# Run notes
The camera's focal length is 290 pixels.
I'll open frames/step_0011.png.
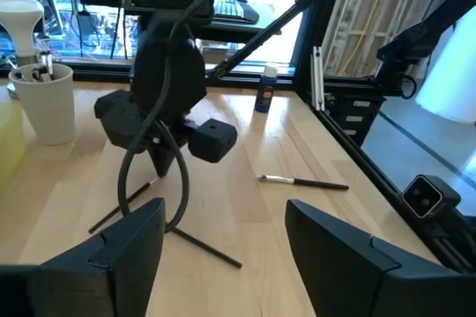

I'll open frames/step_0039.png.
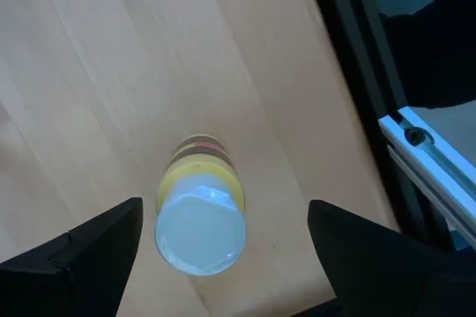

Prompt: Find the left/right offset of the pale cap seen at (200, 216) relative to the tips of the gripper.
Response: 9 millimeters to the left

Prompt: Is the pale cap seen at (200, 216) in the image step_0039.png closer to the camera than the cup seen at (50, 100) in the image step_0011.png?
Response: yes

